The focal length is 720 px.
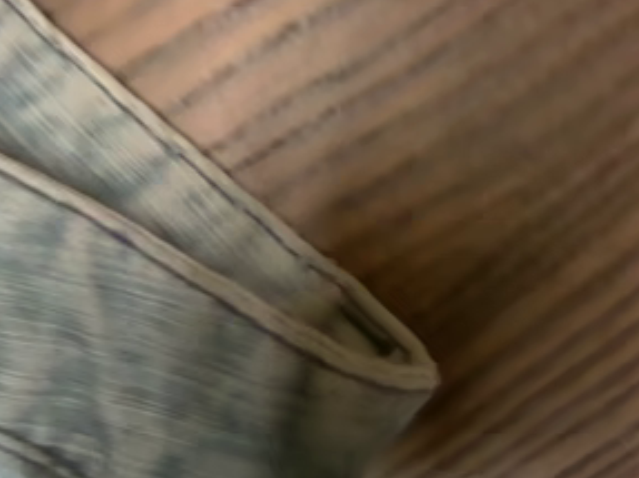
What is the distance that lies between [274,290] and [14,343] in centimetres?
4.2

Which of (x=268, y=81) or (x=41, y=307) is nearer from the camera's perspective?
(x=41, y=307)

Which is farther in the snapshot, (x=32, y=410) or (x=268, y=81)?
(x=268, y=81)

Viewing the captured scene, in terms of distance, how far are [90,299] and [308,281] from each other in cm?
3.7

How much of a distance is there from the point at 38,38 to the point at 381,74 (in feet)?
0.185

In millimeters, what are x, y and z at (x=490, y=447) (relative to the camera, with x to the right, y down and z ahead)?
(27, 34, 121)

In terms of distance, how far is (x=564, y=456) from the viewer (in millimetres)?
121

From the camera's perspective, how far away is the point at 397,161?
0.118m

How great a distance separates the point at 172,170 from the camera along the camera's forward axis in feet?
0.381

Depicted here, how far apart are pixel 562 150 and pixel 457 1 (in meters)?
0.028

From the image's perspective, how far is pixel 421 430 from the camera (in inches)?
4.77

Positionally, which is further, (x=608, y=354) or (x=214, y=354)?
(x=608, y=354)

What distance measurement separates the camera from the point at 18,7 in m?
0.115

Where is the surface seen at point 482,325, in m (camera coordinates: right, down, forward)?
(0.025, 0.014, 0.120)

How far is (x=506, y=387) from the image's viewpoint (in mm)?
121

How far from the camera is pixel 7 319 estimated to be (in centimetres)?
9.3

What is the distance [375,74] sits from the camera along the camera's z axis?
11.7 centimetres

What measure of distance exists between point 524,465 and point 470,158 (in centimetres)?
5.0

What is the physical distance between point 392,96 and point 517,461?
0.061m

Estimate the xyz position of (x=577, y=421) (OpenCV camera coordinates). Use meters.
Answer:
(0.040, 0.029, 0.121)

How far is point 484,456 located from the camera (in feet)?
0.399
